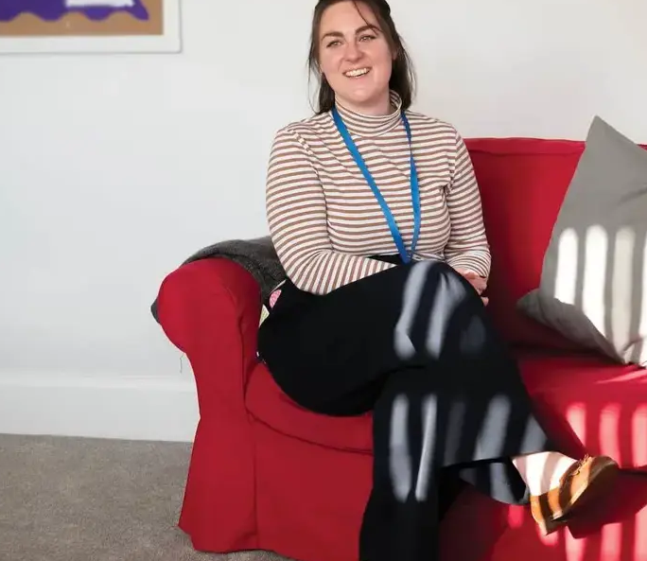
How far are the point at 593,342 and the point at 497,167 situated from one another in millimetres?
494

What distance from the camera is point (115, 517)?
2.77 m

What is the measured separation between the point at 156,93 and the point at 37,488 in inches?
44.6

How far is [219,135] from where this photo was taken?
132 inches

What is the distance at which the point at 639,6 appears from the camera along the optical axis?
10.2ft

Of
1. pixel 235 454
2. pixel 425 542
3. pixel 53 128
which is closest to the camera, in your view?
pixel 425 542

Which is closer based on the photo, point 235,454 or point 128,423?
point 235,454

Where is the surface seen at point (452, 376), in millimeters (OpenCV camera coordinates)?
(229, 169, 2155)

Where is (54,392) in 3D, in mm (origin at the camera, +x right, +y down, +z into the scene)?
(-775, 321, 3478)

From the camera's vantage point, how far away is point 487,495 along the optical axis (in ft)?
7.36

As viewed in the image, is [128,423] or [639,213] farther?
[128,423]

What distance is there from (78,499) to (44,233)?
91 centimetres

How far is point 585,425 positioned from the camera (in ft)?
7.06

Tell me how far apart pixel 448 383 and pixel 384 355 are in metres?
0.13

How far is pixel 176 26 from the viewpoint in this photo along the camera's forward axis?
3308mm

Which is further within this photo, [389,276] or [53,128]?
[53,128]

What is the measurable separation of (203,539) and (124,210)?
120cm

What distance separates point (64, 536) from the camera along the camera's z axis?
8.66 ft

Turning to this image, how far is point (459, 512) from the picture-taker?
2.27 metres

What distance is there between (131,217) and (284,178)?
1.08 meters

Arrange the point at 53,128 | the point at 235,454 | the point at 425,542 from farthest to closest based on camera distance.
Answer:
the point at 53,128 → the point at 235,454 → the point at 425,542

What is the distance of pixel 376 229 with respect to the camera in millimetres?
2486

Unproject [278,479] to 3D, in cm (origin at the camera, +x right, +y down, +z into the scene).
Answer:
(-9, 40, 247)
